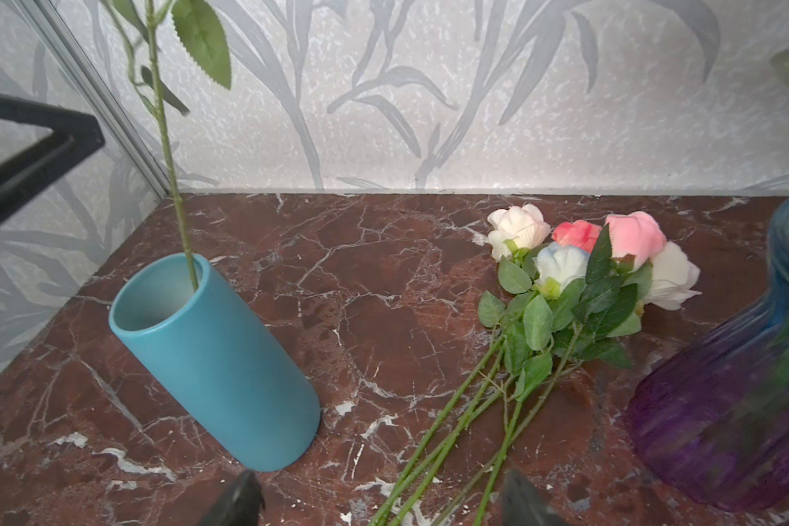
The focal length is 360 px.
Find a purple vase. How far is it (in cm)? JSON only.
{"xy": [759, 403], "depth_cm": 21.6}
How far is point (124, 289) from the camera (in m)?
0.252
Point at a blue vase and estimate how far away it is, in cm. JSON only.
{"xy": [200, 339], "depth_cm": 23.7}
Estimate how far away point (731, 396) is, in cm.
23.2
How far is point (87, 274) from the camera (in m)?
0.700
